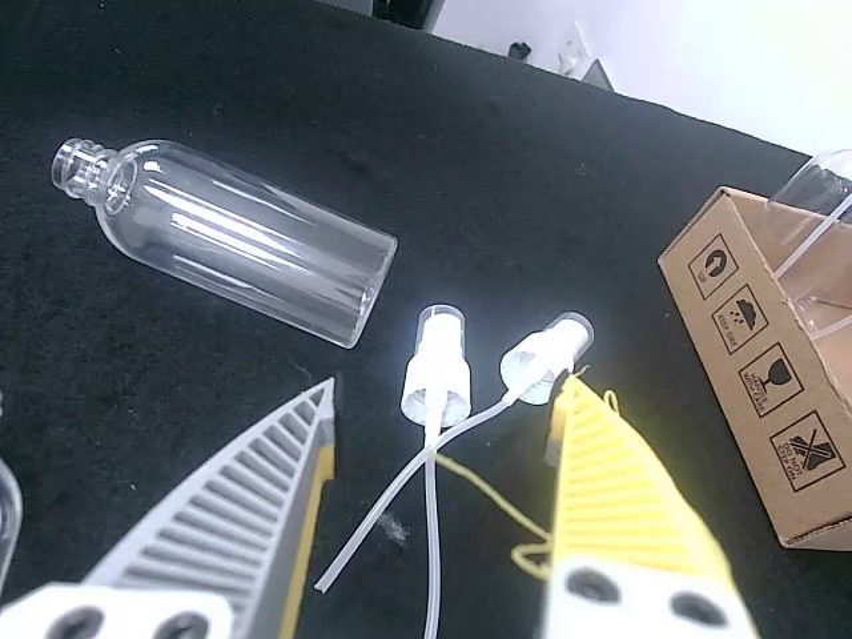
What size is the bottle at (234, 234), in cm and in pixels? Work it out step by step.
Actual size ≈ 12.1 cm
Endpoints: (55, 158), (376, 295)
Size in the image = √((376 - 55)² + (295 - 158)²) = 349 px
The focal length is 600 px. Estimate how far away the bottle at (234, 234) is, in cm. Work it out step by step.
Distance from the camera = focal length × actual size / size in the image = 600 × 12.1 / 349 = 20.8 cm
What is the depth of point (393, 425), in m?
0.214
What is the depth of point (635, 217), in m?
0.350
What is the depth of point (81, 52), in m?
0.288
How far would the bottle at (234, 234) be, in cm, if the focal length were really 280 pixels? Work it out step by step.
Distance from the camera = focal length × actual size / size in the image = 280 × 12.1 / 349 = 9.7 cm
